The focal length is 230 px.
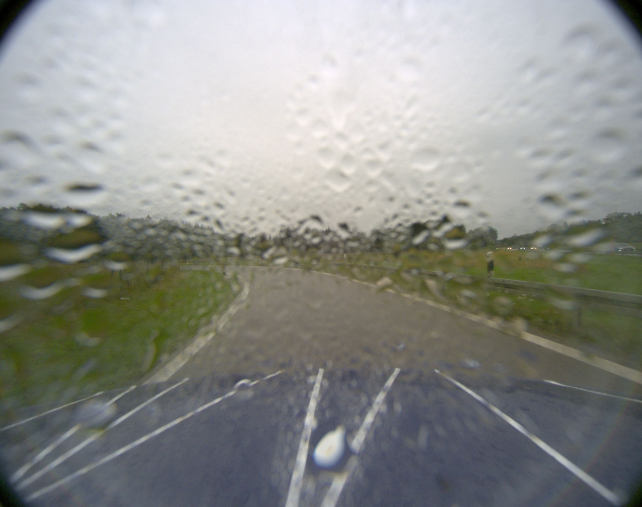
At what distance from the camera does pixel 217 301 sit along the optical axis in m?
8.52

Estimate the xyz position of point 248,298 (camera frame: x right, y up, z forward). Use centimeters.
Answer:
(-295, -169, 904)

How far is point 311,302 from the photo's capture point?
7614 mm

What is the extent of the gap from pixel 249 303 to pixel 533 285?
32.4 feet

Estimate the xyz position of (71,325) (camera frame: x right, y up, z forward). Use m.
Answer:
(-5.93, -1.64, 5.33)

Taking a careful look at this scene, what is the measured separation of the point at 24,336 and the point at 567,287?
556 inches

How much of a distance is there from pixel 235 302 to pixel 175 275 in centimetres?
977

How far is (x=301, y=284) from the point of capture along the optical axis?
38.5 ft

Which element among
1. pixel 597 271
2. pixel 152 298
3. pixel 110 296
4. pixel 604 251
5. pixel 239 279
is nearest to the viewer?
pixel 110 296

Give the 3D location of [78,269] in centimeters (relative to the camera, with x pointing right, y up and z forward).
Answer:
(-3437, -197, 3178)

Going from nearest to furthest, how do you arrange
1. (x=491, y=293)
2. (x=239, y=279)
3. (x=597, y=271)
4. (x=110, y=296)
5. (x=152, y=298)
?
(x=491, y=293)
(x=110, y=296)
(x=152, y=298)
(x=597, y=271)
(x=239, y=279)

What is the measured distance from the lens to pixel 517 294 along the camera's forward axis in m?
4.66

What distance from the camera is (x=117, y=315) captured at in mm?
6241

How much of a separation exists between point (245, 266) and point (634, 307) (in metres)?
32.3

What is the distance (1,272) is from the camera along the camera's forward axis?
30.2 meters

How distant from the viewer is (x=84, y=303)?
601cm

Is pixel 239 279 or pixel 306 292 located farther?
pixel 239 279

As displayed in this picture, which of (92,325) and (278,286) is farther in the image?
(278,286)

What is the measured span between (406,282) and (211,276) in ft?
57.2

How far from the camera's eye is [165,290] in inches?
409

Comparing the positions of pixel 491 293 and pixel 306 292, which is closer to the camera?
pixel 491 293

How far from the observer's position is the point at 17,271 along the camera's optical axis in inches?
1217

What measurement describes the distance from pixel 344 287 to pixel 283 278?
6385mm
